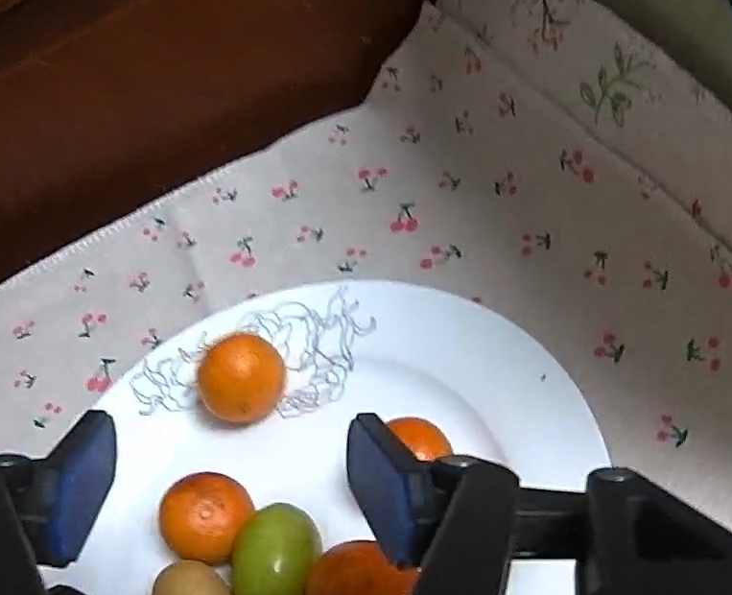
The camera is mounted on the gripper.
true distance the surface at (71, 404) to the surface at (482, 392)	18cm
which farther the surface at (69, 152) or the surface at (309, 415)	the surface at (69, 152)
the surface at (71, 404) observed depth	30cm
the surface at (673, 535)/the surface at (482, 392) farther from lens	the surface at (482, 392)
more distant: the surface at (41, 205) or the surface at (147, 432)	the surface at (41, 205)
line length the surface at (309, 415) to the surface at (41, 205)	23cm
point-to-point distance the surface at (147, 432)–the surface at (69, 152)	19cm
